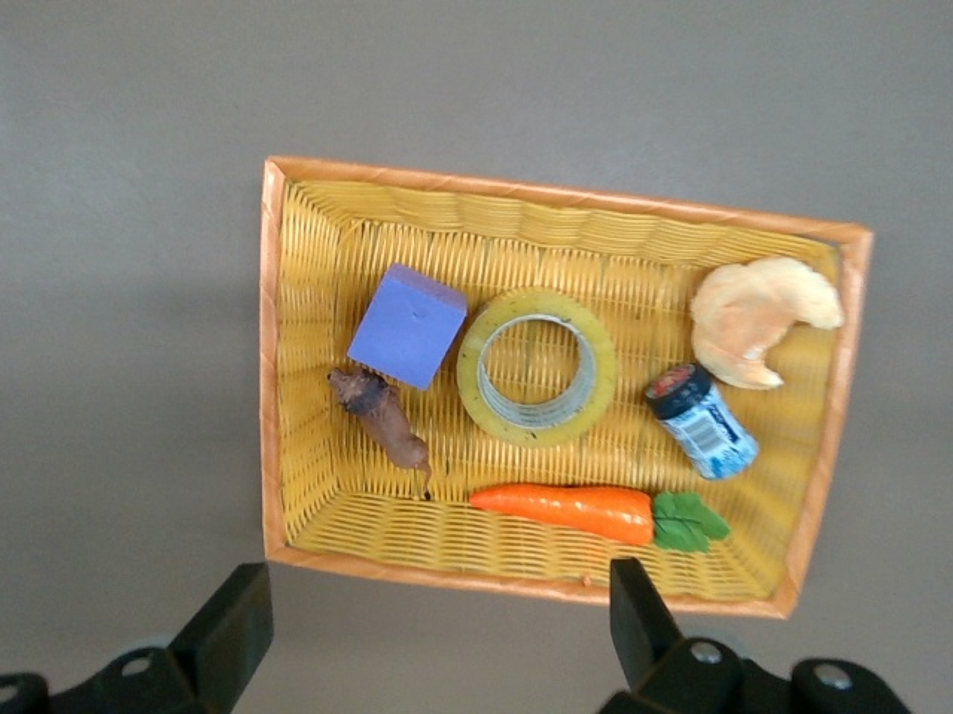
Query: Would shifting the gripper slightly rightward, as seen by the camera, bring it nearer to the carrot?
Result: yes
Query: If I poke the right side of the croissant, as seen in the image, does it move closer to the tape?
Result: yes
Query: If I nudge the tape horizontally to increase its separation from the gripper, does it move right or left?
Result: right
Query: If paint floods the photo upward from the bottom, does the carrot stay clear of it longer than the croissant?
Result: no
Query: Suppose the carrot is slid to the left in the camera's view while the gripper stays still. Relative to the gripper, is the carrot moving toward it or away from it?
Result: toward it
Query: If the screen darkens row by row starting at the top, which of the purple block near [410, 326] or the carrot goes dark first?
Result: the purple block
